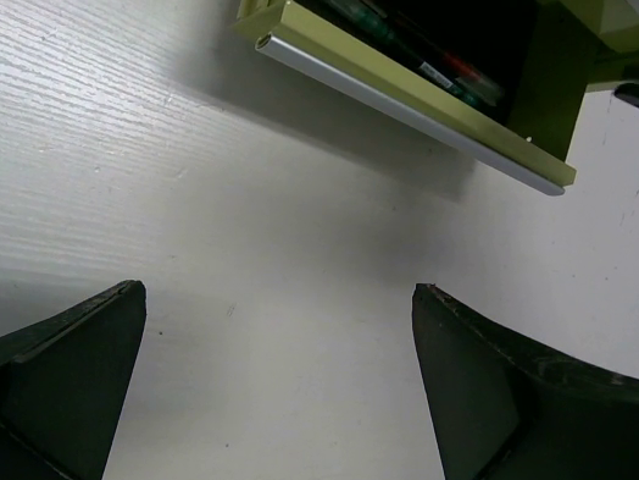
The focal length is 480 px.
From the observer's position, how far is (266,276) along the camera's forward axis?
0.956ft

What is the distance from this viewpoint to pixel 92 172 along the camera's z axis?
22.5cm

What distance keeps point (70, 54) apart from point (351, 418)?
0.952ft

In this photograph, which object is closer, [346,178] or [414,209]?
[346,178]

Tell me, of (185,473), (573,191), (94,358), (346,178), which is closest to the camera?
(94,358)

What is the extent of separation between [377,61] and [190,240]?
133 mm

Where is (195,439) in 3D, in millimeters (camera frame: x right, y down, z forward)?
(-73, 118, 278)

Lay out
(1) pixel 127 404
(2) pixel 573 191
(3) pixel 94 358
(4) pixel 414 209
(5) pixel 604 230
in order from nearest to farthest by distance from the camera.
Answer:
(3) pixel 94 358 → (1) pixel 127 404 → (4) pixel 414 209 → (2) pixel 573 191 → (5) pixel 604 230

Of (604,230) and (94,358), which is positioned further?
(604,230)

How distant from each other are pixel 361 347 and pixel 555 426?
28.2 centimetres

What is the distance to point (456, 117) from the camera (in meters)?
0.25

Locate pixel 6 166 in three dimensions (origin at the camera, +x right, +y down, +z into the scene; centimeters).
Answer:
(-14.0, -3.3, 20.4)

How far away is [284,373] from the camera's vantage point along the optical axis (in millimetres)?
310

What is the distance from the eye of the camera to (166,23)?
23.7 cm

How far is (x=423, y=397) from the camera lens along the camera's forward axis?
39.4 cm

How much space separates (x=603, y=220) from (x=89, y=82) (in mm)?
520

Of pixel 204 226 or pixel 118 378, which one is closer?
pixel 118 378

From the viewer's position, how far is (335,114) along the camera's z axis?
1.001ft

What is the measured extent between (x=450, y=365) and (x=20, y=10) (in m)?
0.22

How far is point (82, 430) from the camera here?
0.10 m

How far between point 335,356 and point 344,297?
4.1 cm

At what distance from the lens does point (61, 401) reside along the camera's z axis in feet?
0.31

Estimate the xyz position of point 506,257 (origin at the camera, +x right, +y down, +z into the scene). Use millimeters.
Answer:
(166, 15, 434)
